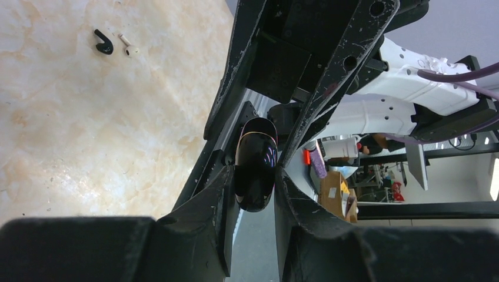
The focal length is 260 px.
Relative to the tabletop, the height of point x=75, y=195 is 0mm.
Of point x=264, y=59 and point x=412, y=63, point x=412, y=63 is higher.
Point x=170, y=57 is 0mm above the tabletop.
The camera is 294mm above the tabletop.
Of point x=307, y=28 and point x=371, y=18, point x=371, y=18 is higher.
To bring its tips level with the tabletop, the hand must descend 221mm.
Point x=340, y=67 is 274mm above the tabletop.
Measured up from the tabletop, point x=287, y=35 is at 243mm.
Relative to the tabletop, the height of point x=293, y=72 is 238mm.
